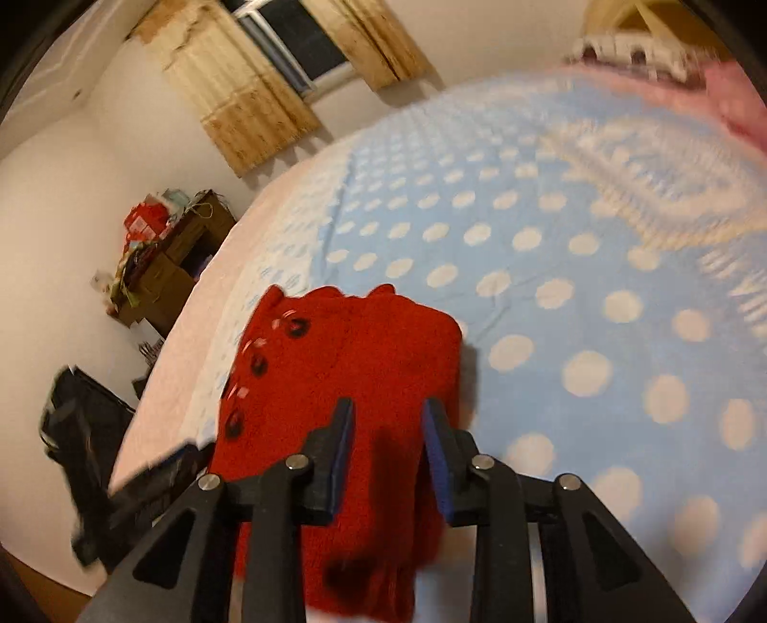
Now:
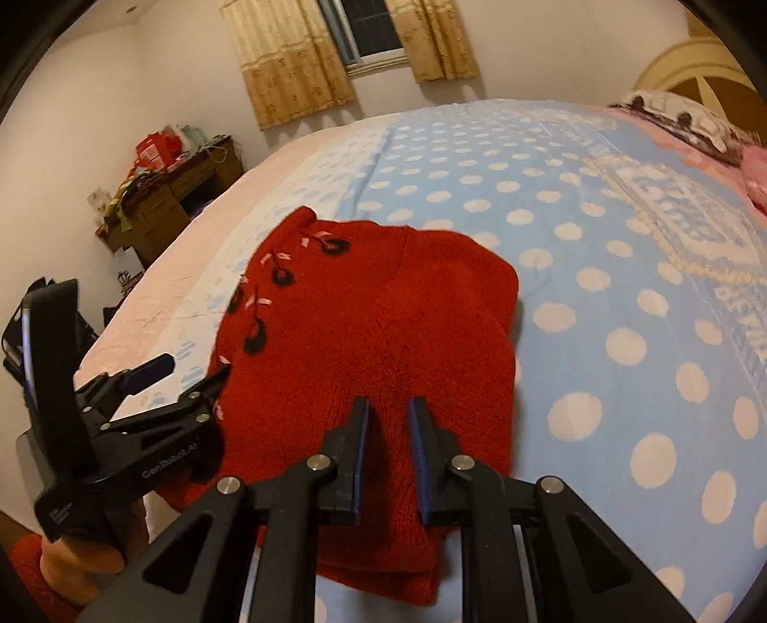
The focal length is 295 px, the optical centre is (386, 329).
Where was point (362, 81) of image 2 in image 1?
[320, 104]
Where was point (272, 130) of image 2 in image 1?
[250, 174]
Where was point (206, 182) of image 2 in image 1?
[201, 240]
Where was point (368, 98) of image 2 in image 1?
[332, 119]
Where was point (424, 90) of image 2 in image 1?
[383, 98]
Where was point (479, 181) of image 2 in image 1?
[436, 200]
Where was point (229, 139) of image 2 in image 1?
[211, 193]
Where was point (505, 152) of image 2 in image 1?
[459, 156]
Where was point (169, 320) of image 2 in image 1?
[190, 399]
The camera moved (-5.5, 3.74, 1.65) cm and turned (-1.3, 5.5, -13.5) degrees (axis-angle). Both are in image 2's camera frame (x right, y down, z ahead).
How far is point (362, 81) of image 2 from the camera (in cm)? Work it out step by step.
In image 1: (320, 104)
Lens distortion: too large to triangulate
Depth ≈ 152.7 cm
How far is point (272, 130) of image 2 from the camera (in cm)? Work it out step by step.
In image 1: (250, 174)
Lens distortion: too large to triangulate
Depth ≈ 184.1 cm
